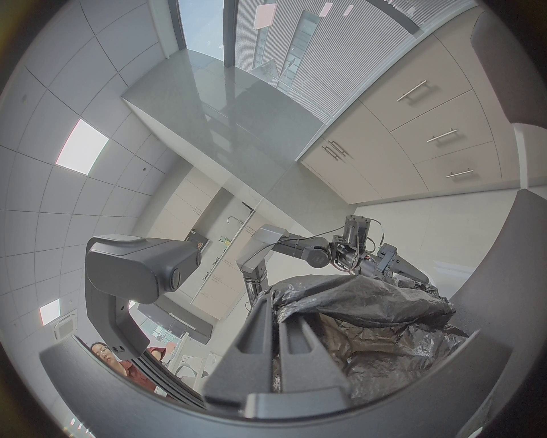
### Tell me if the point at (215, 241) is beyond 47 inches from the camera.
Yes.

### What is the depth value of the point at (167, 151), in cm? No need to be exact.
Estimated at 225 centimeters.

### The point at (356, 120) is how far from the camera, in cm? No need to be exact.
Looks like 60 centimeters.

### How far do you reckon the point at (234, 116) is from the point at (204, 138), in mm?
They're about 327 millimeters apart.

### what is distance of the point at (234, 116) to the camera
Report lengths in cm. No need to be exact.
112 centimeters, roughly.

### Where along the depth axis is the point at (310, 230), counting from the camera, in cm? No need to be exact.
129 centimeters or so.

